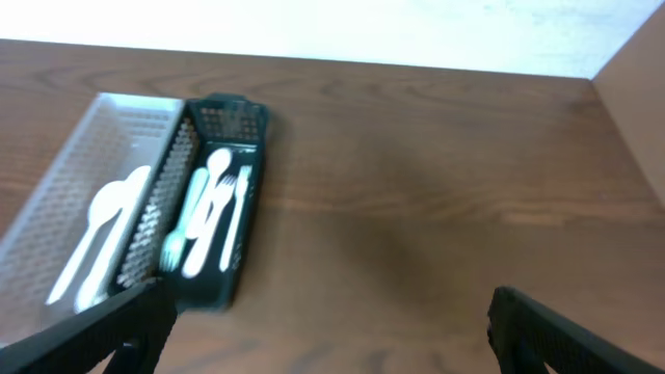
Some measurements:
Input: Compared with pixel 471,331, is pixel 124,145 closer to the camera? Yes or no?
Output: no
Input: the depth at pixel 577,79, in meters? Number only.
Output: 0.689
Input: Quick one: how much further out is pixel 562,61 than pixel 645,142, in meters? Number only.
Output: 0.092
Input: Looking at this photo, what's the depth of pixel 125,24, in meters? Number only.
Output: 0.631
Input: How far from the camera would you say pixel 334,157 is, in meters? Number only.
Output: 0.552
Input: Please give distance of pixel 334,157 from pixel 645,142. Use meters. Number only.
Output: 0.534
